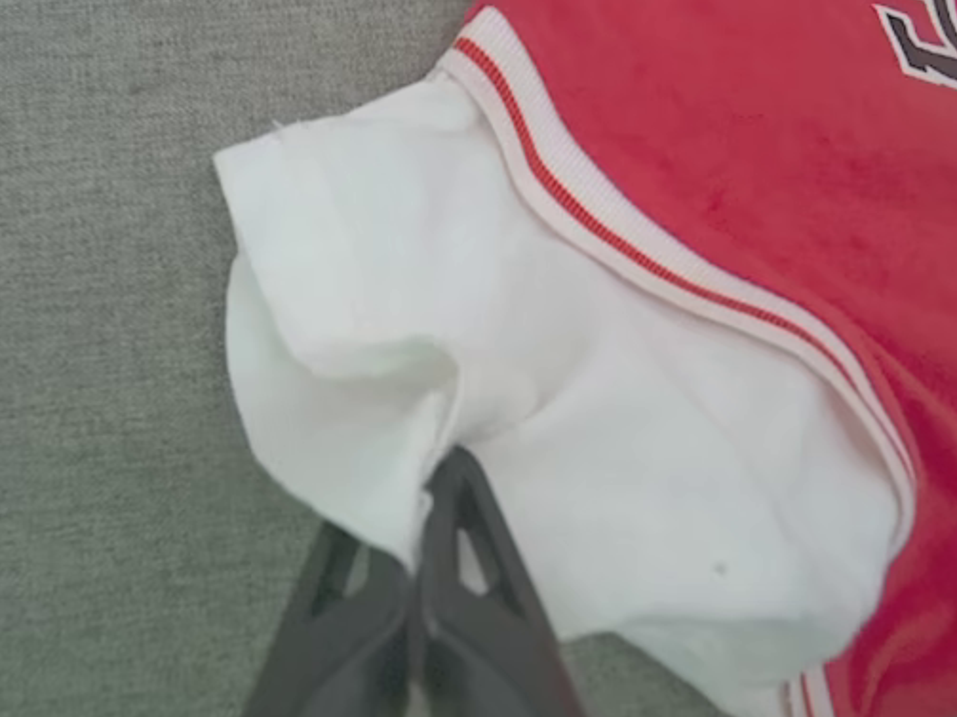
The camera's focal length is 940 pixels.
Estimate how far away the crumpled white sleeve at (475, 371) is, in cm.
14.4
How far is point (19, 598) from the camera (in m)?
0.155
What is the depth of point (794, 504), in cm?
14.4
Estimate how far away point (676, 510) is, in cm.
13.2
